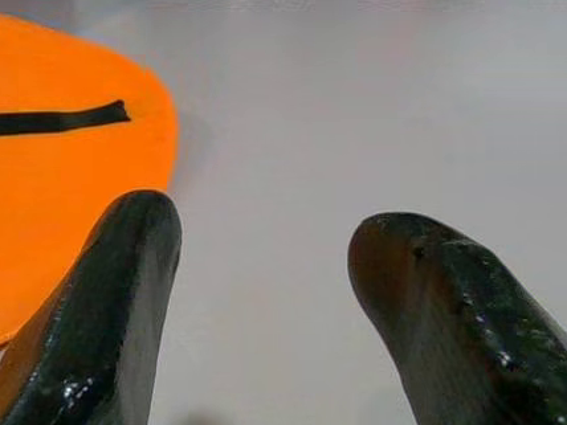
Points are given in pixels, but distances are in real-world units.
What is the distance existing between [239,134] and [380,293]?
0.703 ft

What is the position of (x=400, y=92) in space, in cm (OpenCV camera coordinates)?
(7.4, -7.7, 35.0)

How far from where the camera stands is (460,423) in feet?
0.234

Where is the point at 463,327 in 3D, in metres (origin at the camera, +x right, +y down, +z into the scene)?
(0.022, 0.014, 0.069)

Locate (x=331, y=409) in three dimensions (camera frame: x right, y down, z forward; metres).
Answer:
(0.013, 0.053, 0.147)

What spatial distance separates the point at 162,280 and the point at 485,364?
5.0cm

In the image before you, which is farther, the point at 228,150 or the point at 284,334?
the point at 228,150

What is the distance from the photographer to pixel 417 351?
0.275ft

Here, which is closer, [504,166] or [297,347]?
[297,347]

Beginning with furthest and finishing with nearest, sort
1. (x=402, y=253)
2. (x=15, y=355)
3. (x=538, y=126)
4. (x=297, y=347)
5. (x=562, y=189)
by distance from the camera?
(x=538, y=126) > (x=562, y=189) > (x=297, y=347) > (x=402, y=253) > (x=15, y=355)

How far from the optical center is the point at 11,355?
0.062m

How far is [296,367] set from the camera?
159 mm

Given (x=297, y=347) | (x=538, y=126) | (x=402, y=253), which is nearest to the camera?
(x=402, y=253)

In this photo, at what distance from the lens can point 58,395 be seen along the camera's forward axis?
55 mm

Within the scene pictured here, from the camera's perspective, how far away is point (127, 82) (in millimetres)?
294

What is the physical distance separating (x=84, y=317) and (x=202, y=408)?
0.314ft

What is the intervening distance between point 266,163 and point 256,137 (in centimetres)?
3.1

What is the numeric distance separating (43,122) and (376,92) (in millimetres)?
205

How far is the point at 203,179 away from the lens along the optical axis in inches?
9.98

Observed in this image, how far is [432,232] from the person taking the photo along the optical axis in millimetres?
84

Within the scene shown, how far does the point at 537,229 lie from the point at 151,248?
0.185 metres

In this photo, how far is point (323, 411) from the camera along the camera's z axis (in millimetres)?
147

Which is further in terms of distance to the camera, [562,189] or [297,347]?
[562,189]
